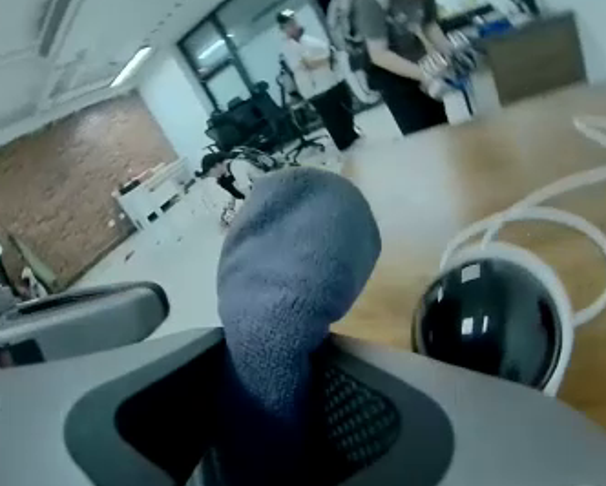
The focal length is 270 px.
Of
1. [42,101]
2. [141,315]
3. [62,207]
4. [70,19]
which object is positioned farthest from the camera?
[62,207]

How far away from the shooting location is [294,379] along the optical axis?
0.085 meters

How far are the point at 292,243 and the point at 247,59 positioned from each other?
4908 mm

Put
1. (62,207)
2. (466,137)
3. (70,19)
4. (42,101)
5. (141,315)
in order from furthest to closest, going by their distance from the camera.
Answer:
(62,207), (42,101), (70,19), (466,137), (141,315)

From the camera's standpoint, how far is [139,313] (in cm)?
12.0

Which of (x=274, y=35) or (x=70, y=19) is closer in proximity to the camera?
(x=70, y=19)

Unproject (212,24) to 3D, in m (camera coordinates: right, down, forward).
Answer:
(-1.442, -3.622, 3.566)

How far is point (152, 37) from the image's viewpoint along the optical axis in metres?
3.444

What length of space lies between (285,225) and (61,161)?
5315 mm

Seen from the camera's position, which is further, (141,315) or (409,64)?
(409,64)

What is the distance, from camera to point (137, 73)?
4292mm

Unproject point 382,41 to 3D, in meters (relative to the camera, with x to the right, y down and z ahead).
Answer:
(0.388, -0.893, 1.041)

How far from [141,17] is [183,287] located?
12.326ft

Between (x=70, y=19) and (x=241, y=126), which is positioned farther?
(x=241, y=126)

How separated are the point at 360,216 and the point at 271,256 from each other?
3.6cm

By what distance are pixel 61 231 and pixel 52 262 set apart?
0.520 m

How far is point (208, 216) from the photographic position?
127.95 inches

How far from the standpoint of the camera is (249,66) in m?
3.951

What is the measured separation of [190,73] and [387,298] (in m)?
5.353

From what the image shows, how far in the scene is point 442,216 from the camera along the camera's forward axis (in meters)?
0.311

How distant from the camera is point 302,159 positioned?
323.8 centimetres

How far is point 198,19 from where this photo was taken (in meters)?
3.449

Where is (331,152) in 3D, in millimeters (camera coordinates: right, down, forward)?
(332, -1003, 2986)
